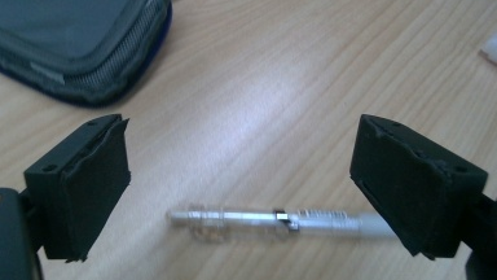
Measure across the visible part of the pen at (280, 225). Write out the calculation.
Physical span ≈ 1.6 cm
Edge pixels: (280, 239), (281, 210)
Span in pixels = √((281 - 280)² + (239 - 210)²) = 29 px
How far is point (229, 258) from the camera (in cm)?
14.1
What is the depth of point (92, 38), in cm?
17.9
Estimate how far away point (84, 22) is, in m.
0.185
